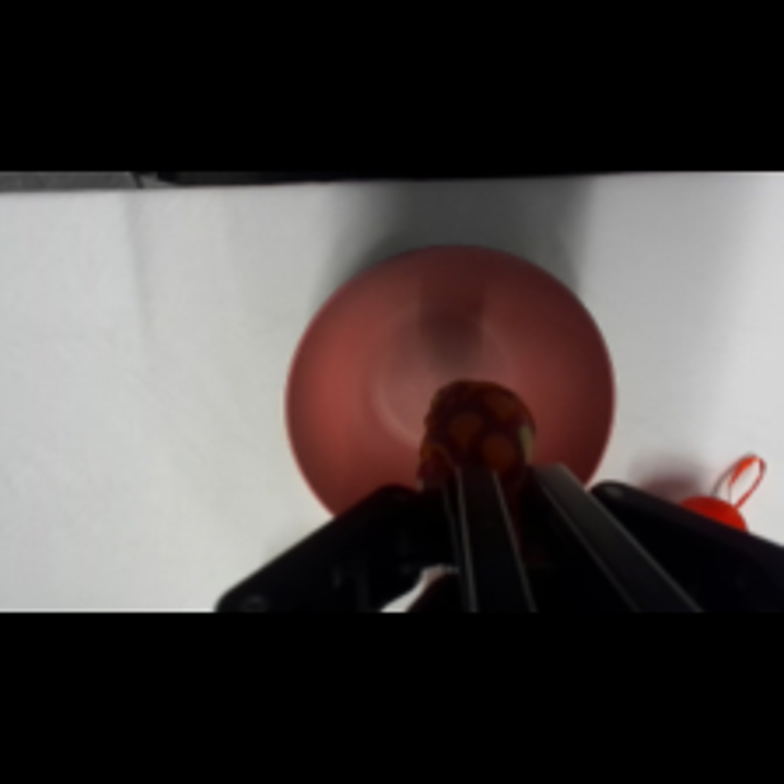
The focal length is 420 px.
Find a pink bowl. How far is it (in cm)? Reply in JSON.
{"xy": [365, 376], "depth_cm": 27.8}
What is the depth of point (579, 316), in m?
0.22
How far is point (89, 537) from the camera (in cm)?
32.1
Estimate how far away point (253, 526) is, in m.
0.32
